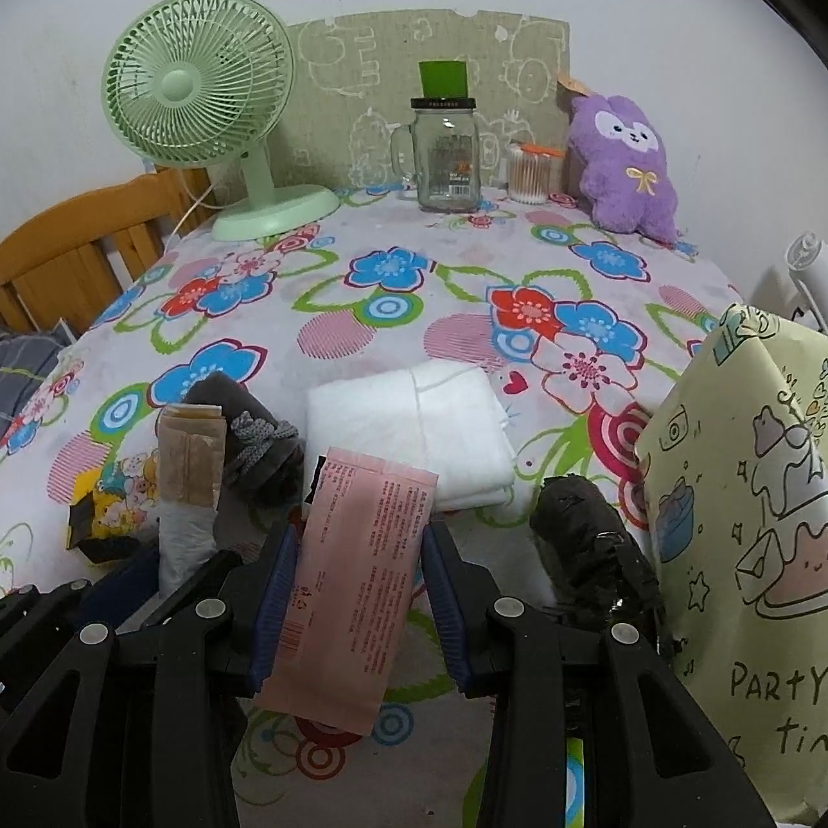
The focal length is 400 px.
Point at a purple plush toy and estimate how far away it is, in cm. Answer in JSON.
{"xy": [622, 167], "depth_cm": 30.0}
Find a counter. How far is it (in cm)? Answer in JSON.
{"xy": [375, 327], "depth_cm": 25.9}
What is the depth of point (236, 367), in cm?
25.4
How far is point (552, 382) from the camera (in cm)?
20.6
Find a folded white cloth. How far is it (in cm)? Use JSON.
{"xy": [426, 430], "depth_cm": 16.5}
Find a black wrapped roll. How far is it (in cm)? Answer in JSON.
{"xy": [587, 539], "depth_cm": 11.2}
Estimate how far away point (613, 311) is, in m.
0.244
